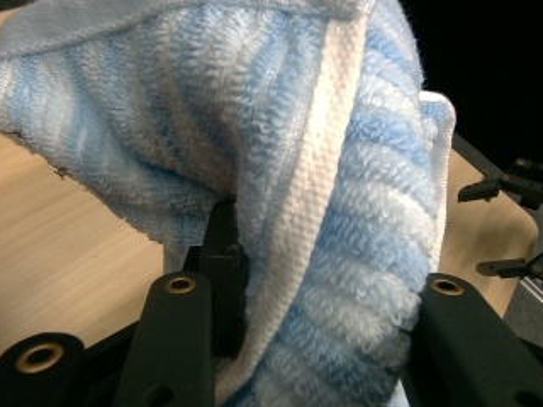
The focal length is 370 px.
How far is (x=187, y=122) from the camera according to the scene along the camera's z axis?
3.10 inches

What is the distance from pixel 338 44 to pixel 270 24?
14 mm

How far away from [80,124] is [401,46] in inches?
2.83

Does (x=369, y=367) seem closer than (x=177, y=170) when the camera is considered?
Yes

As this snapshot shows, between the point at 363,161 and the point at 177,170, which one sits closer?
the point at 363,161

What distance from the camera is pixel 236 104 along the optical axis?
69mm

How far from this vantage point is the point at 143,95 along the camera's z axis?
0.264ft

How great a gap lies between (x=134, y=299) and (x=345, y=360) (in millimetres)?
255

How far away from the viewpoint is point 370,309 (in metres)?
0.07

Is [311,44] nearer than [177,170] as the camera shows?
Yes

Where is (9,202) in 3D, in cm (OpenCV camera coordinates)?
(-21.4, -0.1, 29.1)

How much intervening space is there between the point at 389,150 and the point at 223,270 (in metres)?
0.04

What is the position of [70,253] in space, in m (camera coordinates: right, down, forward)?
(-0.160, 0.040, 0.287)

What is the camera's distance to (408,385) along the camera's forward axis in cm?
7.1

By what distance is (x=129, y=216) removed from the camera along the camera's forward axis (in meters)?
0.10

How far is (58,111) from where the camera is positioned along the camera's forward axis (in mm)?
82

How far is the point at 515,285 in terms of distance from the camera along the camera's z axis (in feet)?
1.39

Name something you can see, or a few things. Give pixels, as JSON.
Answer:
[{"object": "towel", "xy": [238, 153]}]
